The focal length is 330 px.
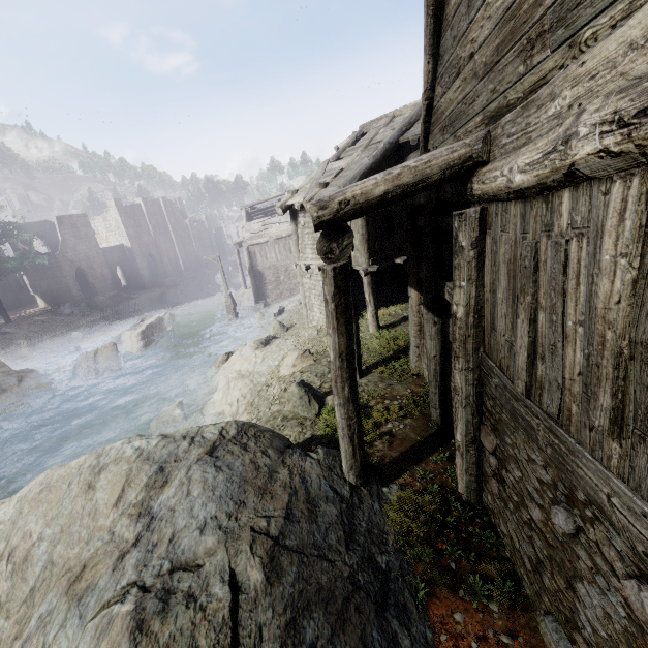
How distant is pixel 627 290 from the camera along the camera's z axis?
1973 mm

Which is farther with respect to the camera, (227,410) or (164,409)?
(164,409)

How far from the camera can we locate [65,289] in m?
38.7

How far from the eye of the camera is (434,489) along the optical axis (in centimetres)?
594

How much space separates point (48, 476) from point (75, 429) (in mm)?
12824

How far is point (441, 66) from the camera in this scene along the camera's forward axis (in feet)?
16.6

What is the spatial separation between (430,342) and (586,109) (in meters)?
5.25

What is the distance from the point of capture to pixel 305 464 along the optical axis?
5989 millimetres

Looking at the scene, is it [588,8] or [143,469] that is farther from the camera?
[143,469]

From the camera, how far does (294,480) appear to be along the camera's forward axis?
18.2 feet

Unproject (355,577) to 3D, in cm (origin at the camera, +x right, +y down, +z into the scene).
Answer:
(41, 333, 436)

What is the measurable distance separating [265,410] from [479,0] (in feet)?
33.6

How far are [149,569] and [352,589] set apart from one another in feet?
8.23

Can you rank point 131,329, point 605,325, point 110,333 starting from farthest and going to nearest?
point 110,333
point 131,329
point 605,325

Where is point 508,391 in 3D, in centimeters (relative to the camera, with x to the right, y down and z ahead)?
(220, 80, 394)

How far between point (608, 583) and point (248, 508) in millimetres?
4055

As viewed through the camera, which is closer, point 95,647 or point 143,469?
point 95,647

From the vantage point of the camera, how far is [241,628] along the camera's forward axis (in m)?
3.45

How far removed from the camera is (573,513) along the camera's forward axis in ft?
9.72

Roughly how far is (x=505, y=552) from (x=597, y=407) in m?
3.71

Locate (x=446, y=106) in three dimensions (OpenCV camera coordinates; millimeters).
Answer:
(1965, -3472, 5297)

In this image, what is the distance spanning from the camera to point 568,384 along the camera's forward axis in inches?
110

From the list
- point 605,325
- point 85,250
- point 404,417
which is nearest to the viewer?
point 605,325
